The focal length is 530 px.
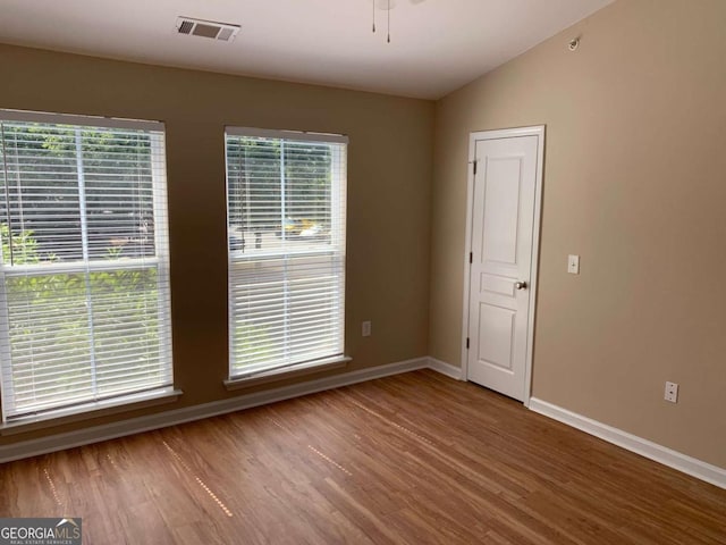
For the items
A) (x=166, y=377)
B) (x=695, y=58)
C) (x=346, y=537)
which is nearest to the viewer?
(x=346, y=537)

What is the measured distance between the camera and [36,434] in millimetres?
3145

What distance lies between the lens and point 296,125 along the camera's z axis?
3.83 meters

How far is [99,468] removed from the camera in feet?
9.90

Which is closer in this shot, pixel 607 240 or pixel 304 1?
pixel 304 1

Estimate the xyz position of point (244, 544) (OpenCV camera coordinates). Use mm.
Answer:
(-532, 1219, 2385)

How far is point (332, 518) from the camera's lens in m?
2.59

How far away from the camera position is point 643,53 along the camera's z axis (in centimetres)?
311

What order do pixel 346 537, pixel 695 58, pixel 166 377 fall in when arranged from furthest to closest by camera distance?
pixel 166 377 → pixel 695 58 → pixel 346 537

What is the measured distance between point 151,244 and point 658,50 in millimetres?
3252

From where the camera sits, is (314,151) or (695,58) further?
(314,151)

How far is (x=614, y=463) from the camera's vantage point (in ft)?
10.3

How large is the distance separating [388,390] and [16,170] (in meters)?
2.93

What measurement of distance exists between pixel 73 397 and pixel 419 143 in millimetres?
3176

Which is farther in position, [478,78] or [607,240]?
[478,78]

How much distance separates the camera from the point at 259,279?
384 cm

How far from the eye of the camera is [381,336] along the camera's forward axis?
4.55 metres

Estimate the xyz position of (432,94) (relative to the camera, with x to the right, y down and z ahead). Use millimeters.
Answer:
(578, -1471, 4406)

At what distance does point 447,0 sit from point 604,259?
6.03 ft

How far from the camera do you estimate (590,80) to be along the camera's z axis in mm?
3396

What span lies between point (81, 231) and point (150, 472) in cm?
145

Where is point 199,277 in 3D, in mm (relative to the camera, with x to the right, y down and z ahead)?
(-1097, 34, 3559)

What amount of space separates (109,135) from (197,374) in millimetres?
1632
